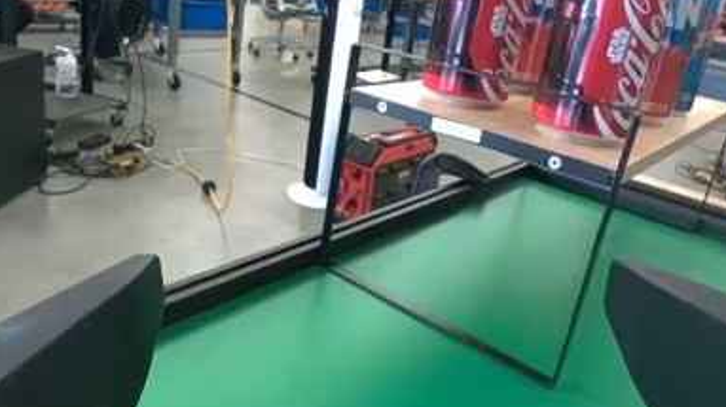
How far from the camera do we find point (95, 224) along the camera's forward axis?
2.120m

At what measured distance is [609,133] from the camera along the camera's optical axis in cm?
38.1

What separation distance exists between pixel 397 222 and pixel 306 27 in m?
4.351

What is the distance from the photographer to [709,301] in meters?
0.089

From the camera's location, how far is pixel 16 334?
72 mm

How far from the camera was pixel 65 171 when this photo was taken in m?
2.491

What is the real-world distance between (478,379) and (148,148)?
2737mm

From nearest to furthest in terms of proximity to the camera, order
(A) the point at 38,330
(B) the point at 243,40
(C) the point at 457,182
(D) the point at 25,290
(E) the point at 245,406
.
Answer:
(A) the point at 38,330
(E) the point at 245,406
(C) the point at 457,182
(D) the point at 25,290
(B) the point at 243,40

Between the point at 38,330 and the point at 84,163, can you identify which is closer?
the point at 38,330

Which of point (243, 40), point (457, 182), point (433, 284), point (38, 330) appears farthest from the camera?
point (243, 40)

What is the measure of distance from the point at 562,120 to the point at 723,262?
33.6 centimetres

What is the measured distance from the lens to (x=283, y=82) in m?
4.121

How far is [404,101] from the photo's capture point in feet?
1.355

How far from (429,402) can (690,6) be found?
0.291 metres

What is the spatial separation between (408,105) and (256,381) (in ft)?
0.645

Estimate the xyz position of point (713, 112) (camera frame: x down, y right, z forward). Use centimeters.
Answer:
(-7.8, 29.6, 53.0)

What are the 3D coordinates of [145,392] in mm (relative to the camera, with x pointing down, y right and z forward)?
(101, -117, 327)

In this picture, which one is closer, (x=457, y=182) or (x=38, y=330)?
(x=38, y=330)

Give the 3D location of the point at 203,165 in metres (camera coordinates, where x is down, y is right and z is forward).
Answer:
(-0.176, -0.736, 2.790)

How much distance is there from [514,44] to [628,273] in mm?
349

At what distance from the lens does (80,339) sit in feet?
0.253

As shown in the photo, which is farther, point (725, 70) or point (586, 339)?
point (725, 70)

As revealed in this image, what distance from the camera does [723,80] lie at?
0.640m
